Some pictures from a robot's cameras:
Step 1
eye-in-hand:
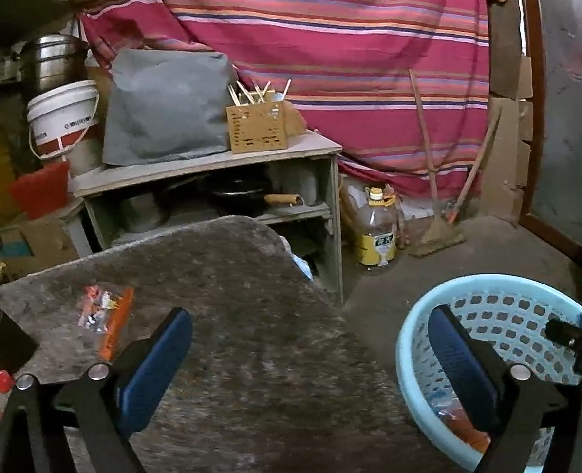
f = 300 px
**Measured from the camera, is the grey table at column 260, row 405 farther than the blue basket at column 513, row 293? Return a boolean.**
False

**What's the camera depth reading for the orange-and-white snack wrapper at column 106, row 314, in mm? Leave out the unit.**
260

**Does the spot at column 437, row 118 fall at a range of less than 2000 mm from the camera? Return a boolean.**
True

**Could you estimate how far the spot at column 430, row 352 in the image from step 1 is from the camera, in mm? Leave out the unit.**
320

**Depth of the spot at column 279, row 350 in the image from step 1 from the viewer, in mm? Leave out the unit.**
259

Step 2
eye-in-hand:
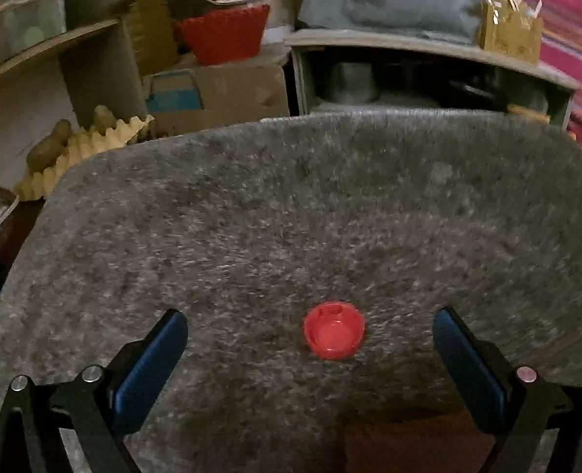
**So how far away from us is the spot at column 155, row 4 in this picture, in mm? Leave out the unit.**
572

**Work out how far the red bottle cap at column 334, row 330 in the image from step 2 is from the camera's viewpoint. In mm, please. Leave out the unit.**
143

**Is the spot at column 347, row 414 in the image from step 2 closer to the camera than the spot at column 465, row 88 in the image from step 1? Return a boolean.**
True

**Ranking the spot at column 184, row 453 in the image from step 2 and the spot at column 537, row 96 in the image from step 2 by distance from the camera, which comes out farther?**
spot at column 537, row 96 in the image from step 2

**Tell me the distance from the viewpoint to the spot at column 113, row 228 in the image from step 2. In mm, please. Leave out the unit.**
230

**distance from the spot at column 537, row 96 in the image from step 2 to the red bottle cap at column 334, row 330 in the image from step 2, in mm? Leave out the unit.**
856

